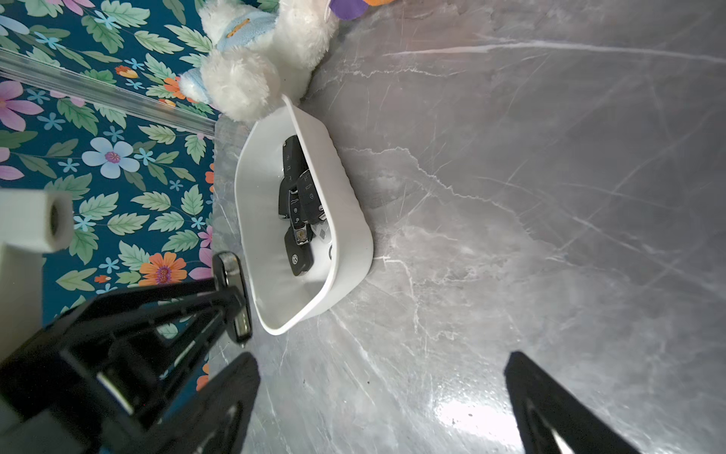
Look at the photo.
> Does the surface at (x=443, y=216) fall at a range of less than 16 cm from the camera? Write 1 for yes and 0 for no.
0
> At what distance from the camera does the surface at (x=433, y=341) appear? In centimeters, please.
The surface at (x=433, y=341) sits about 21.5 cm away.
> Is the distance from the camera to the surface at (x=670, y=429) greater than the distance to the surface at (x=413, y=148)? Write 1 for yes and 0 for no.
0
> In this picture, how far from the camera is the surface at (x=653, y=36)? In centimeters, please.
14.5 cm from the camera.
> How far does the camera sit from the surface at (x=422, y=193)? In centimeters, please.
23.5 cm, roughly.
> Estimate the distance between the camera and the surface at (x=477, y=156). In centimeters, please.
It's about 20.5 cm away.
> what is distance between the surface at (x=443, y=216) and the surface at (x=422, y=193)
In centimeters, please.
About 2.9 cm.
